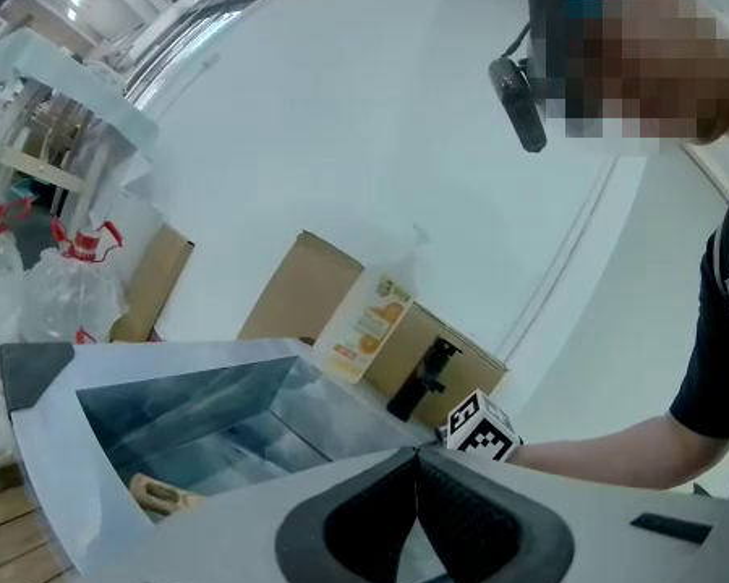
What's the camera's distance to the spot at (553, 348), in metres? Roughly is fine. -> 0.45 metres
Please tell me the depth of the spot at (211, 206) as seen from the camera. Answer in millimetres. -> 793 millimetres
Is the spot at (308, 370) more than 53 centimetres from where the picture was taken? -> no
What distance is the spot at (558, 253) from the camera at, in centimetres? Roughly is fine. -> 50 centimetres
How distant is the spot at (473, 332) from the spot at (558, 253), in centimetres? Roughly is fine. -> 31 centimetres
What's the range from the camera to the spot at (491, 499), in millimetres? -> 48 millimetres
